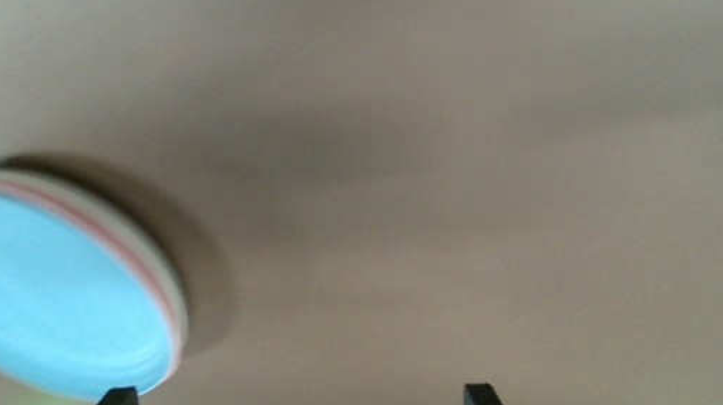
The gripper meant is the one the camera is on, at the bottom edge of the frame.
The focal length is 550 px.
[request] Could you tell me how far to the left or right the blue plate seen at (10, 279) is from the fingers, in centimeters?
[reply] left 23.5 cm
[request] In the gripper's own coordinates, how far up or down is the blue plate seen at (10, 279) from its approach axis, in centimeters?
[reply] down 3.4 cm
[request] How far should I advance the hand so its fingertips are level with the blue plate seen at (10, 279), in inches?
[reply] 9.7 in
